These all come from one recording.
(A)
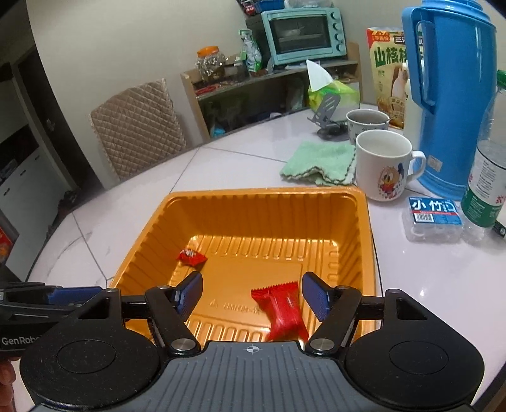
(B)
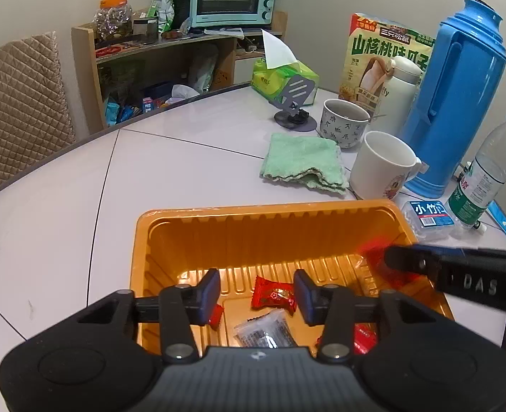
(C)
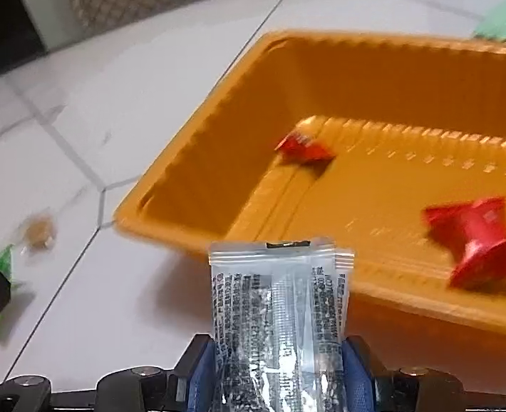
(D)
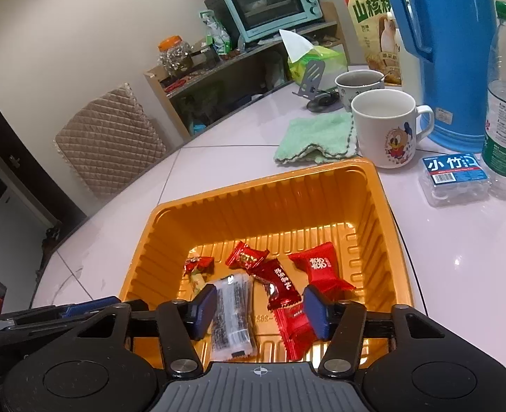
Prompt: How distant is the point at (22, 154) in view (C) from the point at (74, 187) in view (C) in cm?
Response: 11.2 cm

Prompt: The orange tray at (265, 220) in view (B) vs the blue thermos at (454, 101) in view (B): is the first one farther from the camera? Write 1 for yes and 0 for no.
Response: 0

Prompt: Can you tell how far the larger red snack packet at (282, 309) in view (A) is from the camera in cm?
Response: 20.8 cm

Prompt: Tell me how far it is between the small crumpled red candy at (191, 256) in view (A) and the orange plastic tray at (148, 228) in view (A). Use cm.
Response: 6.8 cm

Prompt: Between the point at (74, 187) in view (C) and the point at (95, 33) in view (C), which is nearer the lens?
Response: the point at (74, 187) in view (C)

